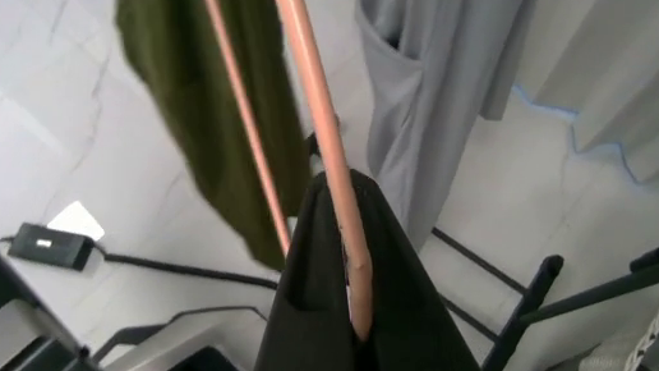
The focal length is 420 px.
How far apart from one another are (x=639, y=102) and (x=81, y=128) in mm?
1566

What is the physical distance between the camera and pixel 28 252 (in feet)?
3.479

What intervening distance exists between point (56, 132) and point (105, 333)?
0.691 m

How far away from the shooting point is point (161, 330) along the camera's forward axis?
0.788 meters

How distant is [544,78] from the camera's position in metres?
1.224

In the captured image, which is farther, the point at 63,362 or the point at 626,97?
the point at 626,97

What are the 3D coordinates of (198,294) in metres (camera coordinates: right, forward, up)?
(-0.344, 1.051, -0.286)

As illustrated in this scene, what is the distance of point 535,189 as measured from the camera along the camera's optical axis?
116.6 cm

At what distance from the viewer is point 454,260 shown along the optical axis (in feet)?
3.566

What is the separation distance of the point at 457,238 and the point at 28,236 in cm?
117.4

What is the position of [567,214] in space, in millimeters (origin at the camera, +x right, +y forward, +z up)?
(634, 1131, -77)

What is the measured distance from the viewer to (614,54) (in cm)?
104.8

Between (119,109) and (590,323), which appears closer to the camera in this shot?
(590,323)

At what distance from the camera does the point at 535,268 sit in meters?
1.067

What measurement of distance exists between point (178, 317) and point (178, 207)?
43.6cm

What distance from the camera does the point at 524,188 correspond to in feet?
3.838

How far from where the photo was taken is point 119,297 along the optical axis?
1041 mm

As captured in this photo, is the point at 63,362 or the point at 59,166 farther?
the point at 59,166

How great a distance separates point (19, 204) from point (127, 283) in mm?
441

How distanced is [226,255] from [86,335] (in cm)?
40.2

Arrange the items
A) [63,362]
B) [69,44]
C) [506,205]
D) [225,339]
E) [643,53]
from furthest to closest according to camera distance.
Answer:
[69,44] → [506,205] → [643,53] → [225,339] → [63,362]

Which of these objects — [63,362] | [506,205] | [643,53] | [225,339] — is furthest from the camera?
[506,205]

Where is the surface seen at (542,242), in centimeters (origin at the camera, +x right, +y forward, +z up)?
(55.1, 109.7, -14.9)
